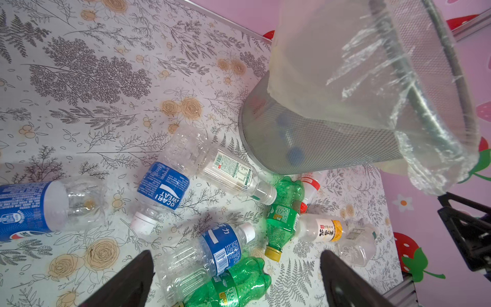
If a robot sorting these two by position mixed up its rule and ordered them right-to-left instead of left-to-right, which comes first, the green bottle at (282, 221) or the Pocari bottle at (41, 208)?
the green bottle

Which way would a fan aimed from the green bottle at (282, 221) at the Pocari bottle at (41, 208) push the air, left or right as seen by the camera?
left

